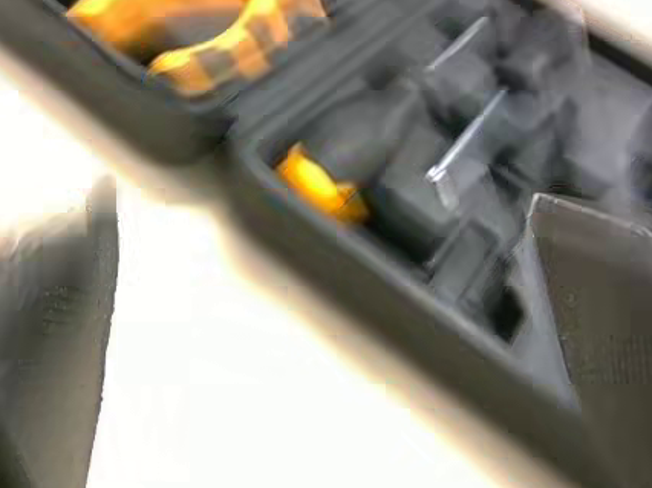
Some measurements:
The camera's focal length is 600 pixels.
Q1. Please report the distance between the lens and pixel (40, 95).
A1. 8.5in

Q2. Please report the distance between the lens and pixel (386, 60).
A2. 10.5in

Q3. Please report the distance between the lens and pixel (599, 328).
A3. 3.2in

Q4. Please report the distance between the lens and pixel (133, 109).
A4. 8.2in

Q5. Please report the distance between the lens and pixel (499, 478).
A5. 6.6in

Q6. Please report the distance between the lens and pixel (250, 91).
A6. 8.9in

